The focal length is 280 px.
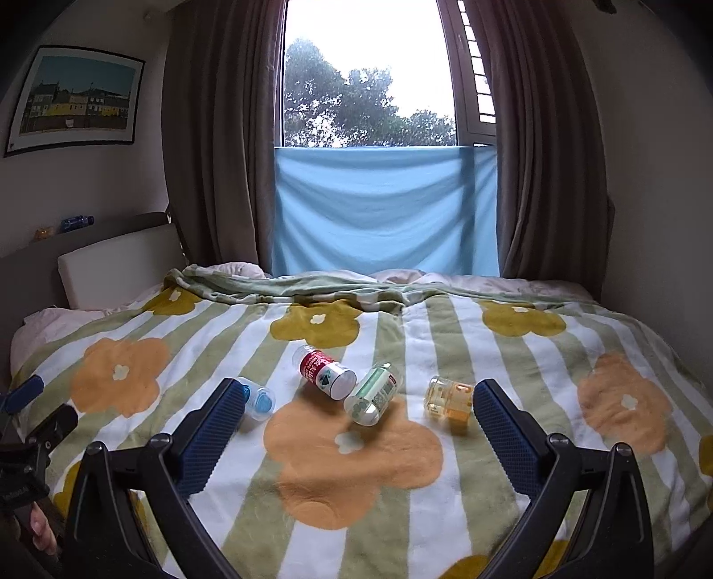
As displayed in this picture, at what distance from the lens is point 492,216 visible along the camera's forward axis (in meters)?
1.11

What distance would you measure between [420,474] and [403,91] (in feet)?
4.62

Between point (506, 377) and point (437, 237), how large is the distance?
0.86 metres

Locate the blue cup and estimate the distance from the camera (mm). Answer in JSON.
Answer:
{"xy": [258, 398], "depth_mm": 407}

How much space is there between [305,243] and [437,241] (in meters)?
0.62

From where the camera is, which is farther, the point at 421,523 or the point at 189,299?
the point at 189,299

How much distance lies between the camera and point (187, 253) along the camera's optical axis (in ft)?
3.75

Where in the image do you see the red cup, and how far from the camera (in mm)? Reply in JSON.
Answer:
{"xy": [325, 372], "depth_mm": 465}

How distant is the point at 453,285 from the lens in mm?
916

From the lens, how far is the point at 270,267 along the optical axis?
123.3cm

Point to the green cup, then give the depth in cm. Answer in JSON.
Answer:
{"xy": [374, 393], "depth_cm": 40.2}

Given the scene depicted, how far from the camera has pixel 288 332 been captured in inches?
27.04

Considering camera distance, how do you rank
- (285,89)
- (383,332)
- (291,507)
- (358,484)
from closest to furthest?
(291,507) → (358,484) → (383,332) → (285,89)

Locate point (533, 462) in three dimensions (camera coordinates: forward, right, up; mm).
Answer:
(61, 54, -48)

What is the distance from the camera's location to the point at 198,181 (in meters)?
1.04

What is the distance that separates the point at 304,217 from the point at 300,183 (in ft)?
0.54

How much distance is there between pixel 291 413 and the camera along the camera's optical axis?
1.438 ft

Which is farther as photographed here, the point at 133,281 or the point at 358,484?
the point at 133,281

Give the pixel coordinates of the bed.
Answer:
[512, 392]

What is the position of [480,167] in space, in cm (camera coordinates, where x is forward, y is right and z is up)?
(104.6, 56.0, 62.9)

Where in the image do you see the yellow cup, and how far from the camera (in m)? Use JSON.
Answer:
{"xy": [448, 398], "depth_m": 0.389}

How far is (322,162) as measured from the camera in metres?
1.12
